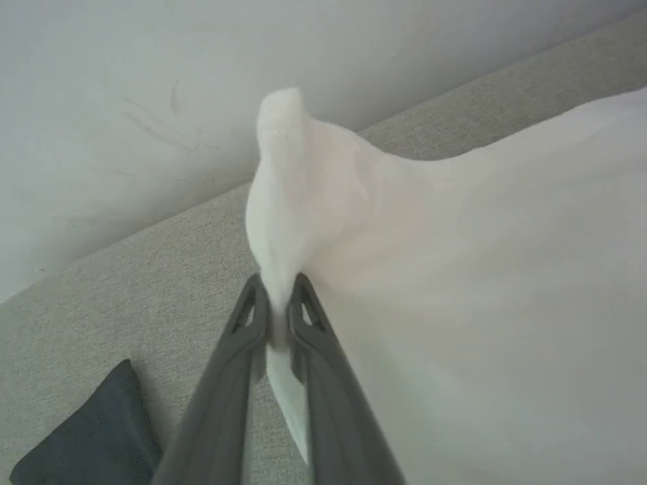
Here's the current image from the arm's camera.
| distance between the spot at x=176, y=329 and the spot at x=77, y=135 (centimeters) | 20.2 |
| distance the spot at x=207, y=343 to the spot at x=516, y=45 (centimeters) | 33.6 |
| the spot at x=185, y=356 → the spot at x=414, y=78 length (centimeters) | 28.6 |
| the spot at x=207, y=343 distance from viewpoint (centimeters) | 18.6 |
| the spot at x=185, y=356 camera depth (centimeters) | 18.6 |
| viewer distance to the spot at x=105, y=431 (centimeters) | 17.1 |
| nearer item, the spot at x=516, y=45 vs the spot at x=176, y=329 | spot at x=176, y=329 |
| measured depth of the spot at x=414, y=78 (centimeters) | 29.8 |
